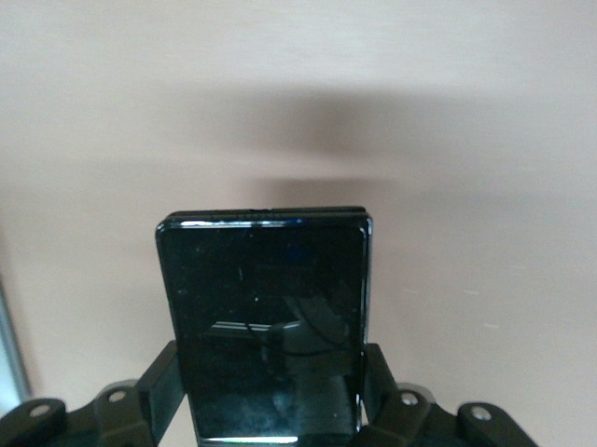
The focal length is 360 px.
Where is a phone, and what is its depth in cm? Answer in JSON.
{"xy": [268, 284], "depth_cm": 12.3}
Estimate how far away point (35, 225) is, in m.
0.251
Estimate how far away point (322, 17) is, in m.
0.183
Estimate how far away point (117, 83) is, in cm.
20.8
